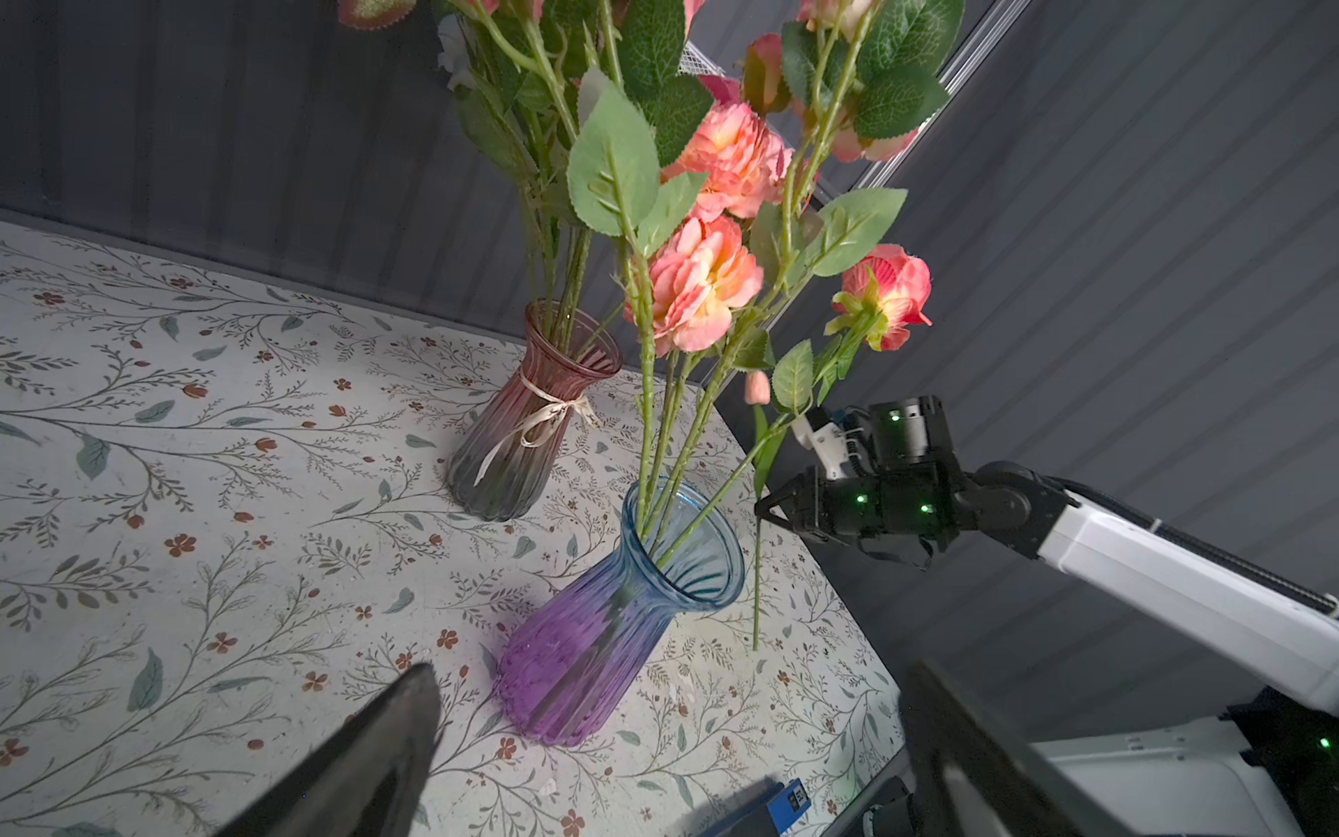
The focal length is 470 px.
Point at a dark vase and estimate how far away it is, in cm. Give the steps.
Pixel: (499, 466)
Endpoints: (483, 518), (585, 314)
Apparent span = √((585 - 483)² + (518 - 314)²) = 228 px
Physical span ≈ 22.4 cm
Distance = focal length × physical span / apparent span = 470 × 22.4 / 228 = 46.2 cm
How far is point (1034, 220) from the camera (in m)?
0.72
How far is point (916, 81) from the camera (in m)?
0.21
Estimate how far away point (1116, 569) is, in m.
0.35
